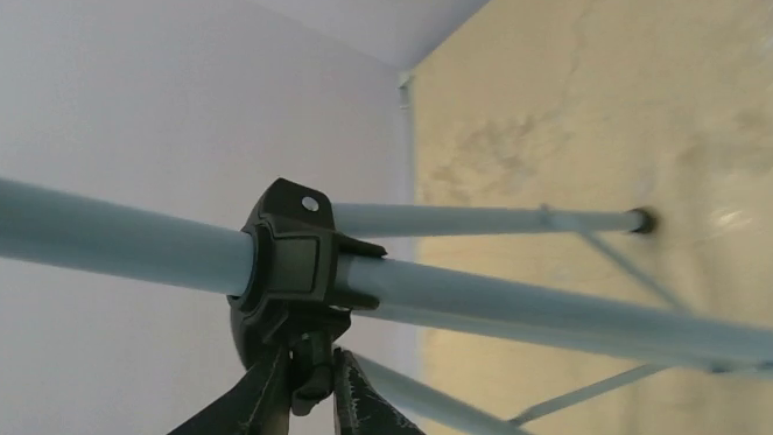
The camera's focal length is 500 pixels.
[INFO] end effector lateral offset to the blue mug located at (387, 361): Blue mug not found.
[INFO] distance, fingertips to the black collar: 3.4 cm.
